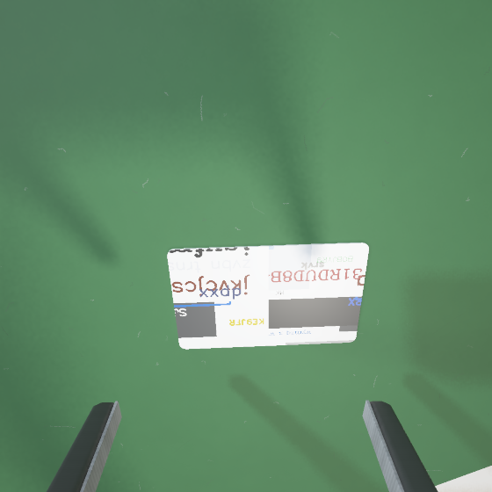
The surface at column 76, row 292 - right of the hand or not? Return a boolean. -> false
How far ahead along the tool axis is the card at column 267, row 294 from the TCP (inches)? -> about 2.1 in
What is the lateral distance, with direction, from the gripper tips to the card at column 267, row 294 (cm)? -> right 1.1 cm
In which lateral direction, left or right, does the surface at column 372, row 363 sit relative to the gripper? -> right
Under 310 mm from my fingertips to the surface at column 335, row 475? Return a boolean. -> true
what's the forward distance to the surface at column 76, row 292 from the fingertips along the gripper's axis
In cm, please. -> about 5.2 cm
